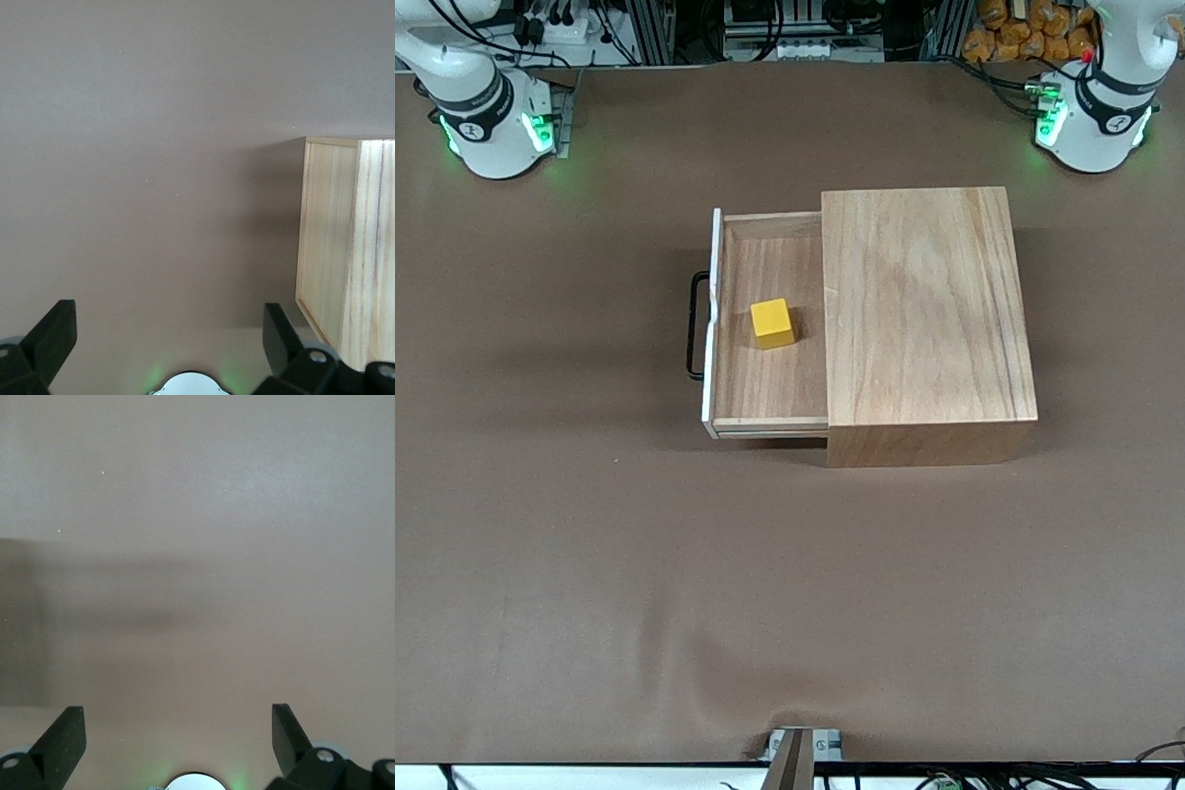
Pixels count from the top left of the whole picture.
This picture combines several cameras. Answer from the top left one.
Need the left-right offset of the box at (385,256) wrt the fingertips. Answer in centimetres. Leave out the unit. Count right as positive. 27.9
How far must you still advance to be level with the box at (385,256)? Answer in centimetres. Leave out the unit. 27.0
